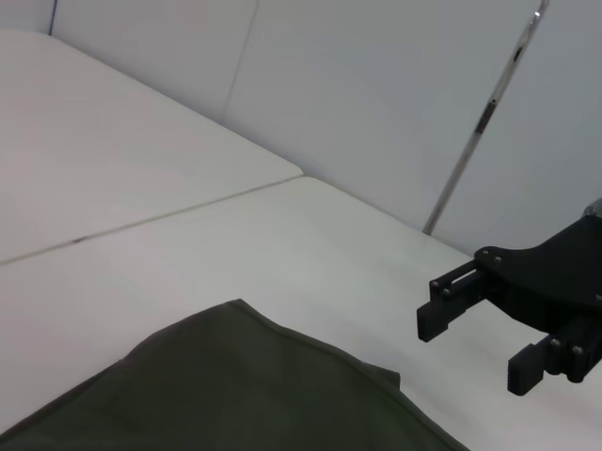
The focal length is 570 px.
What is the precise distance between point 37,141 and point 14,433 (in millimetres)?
411

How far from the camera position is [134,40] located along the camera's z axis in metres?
1.00

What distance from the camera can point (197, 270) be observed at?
51.3 centimetres

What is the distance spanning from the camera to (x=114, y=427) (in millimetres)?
321

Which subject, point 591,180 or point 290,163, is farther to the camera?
point 290,163

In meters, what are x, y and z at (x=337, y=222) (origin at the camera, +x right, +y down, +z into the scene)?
(0.057, -0.009, 0.764)

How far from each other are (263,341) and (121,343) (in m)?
0.10

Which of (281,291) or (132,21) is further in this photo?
(132,21)

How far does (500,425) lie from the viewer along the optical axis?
1.552 feet

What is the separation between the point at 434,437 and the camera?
40.6 cm

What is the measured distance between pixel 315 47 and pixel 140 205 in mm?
422

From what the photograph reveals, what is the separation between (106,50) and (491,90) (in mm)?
661

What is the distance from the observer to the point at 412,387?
18.68 inches

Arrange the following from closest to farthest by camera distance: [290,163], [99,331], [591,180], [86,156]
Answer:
[99,331] < [86,156] < [591,180] < [290,163]

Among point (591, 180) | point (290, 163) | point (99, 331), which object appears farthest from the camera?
point (290, 163)

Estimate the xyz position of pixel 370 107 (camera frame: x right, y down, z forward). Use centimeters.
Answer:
(11.3, -18.2, 85.7)

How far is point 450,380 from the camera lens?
507 millimetres

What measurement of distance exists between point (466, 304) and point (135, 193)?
37.5cm

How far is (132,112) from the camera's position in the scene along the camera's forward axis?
2.762ft

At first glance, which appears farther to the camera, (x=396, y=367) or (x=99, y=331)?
(x=396, y=367)

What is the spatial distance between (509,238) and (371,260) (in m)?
0.26

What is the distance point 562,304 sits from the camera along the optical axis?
32.6 cm

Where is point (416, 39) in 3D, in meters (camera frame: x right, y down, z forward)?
(0.170, -0.265, 0.806)
